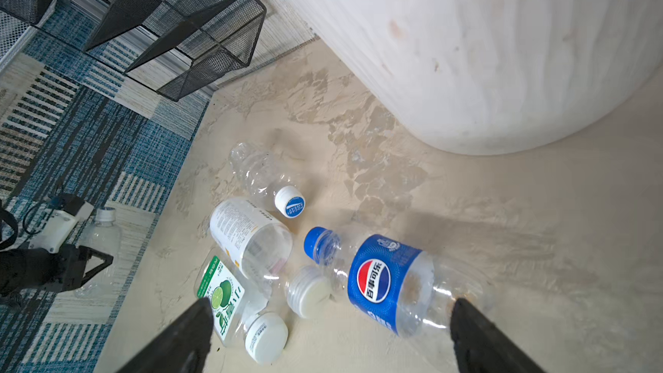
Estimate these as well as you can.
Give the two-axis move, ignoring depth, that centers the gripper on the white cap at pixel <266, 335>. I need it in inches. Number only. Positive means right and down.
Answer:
(-2.6, +6.3)
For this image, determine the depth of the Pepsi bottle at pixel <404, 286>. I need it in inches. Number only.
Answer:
6.6
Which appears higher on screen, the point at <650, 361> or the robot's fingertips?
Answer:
the robot's fingertips
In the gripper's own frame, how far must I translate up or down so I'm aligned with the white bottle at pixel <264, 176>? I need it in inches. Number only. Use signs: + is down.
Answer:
+2.5
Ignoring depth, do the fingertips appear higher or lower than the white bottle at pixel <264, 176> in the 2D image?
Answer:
lower
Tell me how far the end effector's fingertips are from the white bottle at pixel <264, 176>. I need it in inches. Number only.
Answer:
9.6
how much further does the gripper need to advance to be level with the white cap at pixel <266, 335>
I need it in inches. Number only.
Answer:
3.7
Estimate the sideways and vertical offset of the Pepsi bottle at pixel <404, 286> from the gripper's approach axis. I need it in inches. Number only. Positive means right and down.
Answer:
(+1.8, +2.0)
